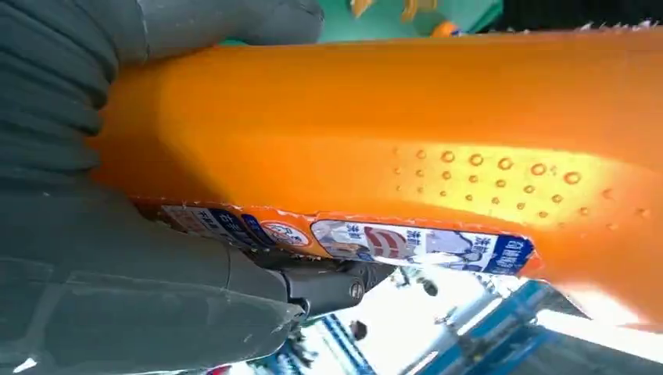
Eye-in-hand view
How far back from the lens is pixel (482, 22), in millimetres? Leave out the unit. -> 828
